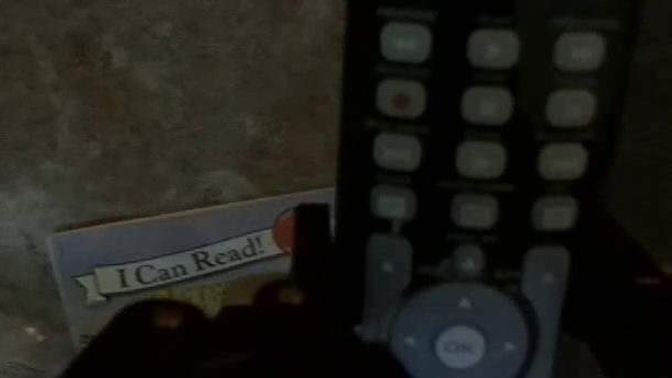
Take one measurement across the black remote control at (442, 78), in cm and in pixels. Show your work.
Physical size ≈ 4.7 cm
Edges: (344, 71), (622, 92)
Apparent size = √((622 - 344)² + (92 - 71)²) = 279 px
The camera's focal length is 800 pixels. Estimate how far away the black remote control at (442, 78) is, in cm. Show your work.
Distance from the camera = focal length · physical size / apparent size = 800 · 4.7 / 279 = 13.5 cm
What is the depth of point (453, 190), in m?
0.140
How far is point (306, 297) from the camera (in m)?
0.123
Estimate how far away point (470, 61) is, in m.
0.133
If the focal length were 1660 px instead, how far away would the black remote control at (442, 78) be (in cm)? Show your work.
Distance from the camera = focal length · physical size / apparent size = 1660 · 4.7 / 279 = 28.0 cm
